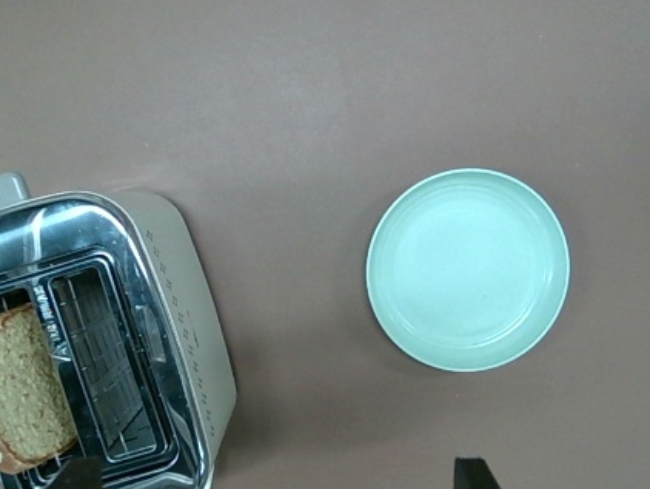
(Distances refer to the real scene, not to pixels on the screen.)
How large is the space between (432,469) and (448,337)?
0.143m

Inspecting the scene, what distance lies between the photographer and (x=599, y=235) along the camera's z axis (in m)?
0.601

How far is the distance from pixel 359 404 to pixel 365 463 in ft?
0.207

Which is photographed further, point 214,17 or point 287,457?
point 287,457

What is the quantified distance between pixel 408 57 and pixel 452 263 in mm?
205

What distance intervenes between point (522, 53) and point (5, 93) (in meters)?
0.506

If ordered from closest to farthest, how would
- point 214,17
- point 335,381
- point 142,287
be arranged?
point 142,287 → point 214,17 → point 335,381

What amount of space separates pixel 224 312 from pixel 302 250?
100 millimetres

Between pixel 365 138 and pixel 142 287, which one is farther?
pixel 365 138

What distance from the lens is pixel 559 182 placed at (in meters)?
0.595

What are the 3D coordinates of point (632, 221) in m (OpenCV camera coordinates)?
(0.308, -0.023, 0.600)

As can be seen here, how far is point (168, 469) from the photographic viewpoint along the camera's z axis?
16.81 inches

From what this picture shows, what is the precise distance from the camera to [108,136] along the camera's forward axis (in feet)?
1.903

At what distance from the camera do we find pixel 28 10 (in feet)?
1.860

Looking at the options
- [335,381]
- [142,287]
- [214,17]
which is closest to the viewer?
[142,287]

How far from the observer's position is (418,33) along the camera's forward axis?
57.8 cm

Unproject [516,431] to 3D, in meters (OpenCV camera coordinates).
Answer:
(0.198, 0.193, 0.618)

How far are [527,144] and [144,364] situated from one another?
0.413m

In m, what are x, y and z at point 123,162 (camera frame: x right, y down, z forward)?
(-0.198, -0.080, 0.583)

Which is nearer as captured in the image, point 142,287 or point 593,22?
point 142,287

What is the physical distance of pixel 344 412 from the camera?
2.007 feet

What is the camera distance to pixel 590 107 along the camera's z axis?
58.9 cm

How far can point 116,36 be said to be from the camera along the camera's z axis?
57.1 cm
